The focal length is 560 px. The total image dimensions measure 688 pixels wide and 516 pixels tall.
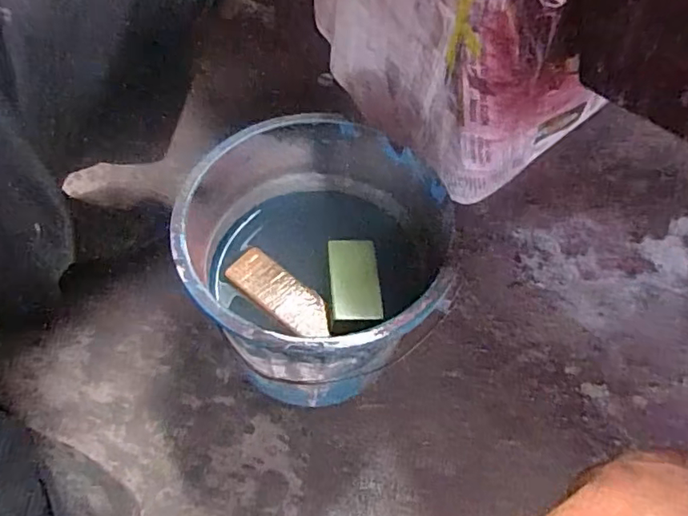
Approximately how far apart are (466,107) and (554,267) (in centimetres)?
27.8

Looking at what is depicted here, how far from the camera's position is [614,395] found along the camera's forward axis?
0.691 m

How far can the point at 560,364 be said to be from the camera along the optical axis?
0.713 m

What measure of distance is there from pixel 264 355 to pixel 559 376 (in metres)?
0.391

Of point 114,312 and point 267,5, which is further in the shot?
point 267,5

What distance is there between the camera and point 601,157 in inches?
35.32

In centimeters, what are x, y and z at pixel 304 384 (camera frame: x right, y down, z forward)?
(-4.0, 12.7, 56.3)

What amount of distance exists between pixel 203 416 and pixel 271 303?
164 millimetres

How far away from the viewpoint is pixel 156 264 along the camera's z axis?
711mm

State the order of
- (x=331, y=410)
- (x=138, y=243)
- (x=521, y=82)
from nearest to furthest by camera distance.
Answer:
(x=521, y=82) → (x=331, y=410) → (x=138, y=243)

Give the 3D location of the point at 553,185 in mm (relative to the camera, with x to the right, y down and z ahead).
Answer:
(317, -110, 868)

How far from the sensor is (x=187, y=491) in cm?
58.1

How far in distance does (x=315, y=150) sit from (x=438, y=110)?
19.0 centimetres

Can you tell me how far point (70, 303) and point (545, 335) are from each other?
598mm

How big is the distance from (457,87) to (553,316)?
323mm

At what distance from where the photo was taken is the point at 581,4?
49.4 centimetres

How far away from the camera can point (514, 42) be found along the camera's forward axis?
0.559 metres

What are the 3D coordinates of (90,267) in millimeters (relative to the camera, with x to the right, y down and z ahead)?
(-318, 12, 692)

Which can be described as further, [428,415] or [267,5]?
[267,5]

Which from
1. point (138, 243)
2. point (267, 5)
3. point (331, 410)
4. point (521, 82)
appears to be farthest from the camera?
point (267, 5)

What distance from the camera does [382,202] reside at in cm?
63.5

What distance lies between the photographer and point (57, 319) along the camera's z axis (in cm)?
65.8

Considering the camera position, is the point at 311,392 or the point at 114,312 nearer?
the point at 311,392
